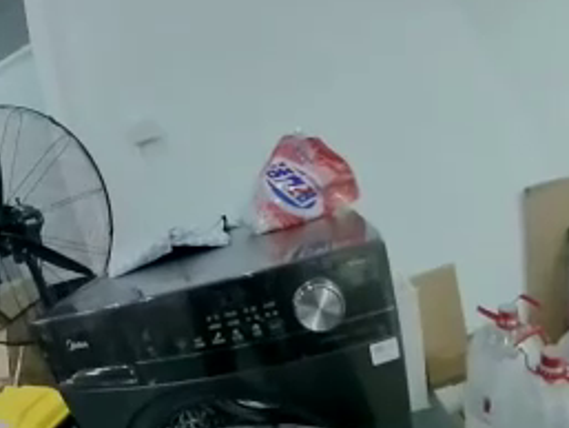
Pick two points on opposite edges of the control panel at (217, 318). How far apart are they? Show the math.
Physical span ≈ 11.6 cm
Endpoints: (210, 283), (226, 362)
Span in the image = √((226 − 210)² + (362 − 283)²) = 81 px
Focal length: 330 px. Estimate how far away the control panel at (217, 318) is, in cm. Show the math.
Depth = focal length × physical span ÷ span in the image = 330 × 11.6 ÷ 81 = 47.3 cm
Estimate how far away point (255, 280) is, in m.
0.433
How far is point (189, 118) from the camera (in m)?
1.125
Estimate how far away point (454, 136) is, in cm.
109.3
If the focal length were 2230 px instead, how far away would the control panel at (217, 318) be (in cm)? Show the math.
Depth = focal length × physical span ÷ span in the image = 2230 × 11.6 ÷ 81 = 319.4 cm
